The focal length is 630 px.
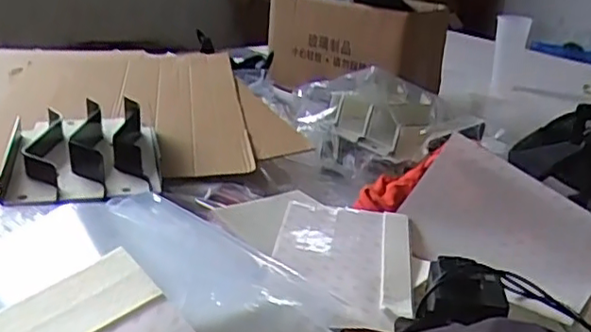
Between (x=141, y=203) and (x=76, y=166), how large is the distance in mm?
112

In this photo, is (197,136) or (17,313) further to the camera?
(197,136)

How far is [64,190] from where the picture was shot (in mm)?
769

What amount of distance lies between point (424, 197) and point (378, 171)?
5.34 inches

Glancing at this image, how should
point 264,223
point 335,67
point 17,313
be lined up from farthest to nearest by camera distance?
point 335,67, point 264,223, point 17,313

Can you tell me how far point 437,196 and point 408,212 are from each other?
0.141ft

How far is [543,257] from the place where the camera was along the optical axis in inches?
30.01

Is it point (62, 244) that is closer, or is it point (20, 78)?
point (62, 244)

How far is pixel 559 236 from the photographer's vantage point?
0.773 m

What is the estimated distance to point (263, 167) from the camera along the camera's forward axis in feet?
2.935

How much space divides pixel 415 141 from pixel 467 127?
13.6 cm

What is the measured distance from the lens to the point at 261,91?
3.850ft

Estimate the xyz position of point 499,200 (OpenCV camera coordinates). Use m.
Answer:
(0.261, 0.044, 0.803)

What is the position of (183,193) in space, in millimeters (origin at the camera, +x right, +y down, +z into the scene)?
(-142, 35, 798)

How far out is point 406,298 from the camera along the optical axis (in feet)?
2.097

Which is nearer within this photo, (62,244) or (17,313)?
(17,313)

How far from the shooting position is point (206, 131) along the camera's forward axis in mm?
942

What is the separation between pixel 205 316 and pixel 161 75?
65.3 centimetres

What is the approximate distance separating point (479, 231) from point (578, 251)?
0.119m

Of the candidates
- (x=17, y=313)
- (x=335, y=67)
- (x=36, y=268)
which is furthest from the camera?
(x=335, y=67)

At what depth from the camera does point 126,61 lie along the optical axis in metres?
1.255

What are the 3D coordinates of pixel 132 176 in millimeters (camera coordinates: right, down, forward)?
(-206, 14, 795)

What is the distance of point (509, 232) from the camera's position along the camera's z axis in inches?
30.57
